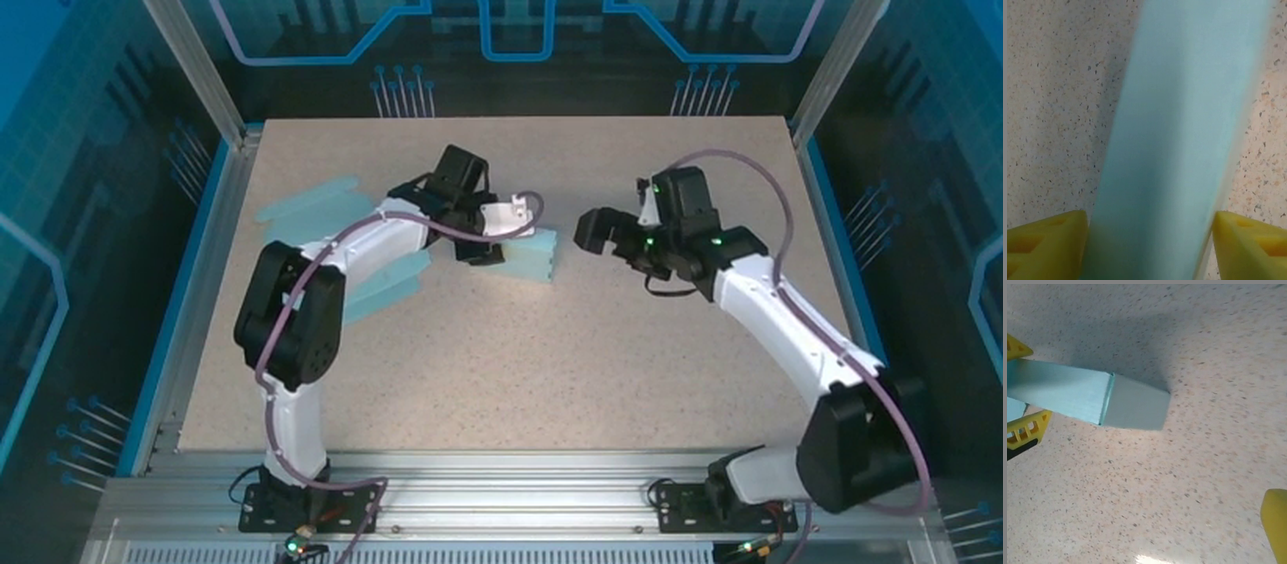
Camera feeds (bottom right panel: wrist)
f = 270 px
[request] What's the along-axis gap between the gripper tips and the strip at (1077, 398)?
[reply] Roughly 118 millimetres.
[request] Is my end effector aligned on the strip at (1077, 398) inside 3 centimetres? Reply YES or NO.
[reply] NO
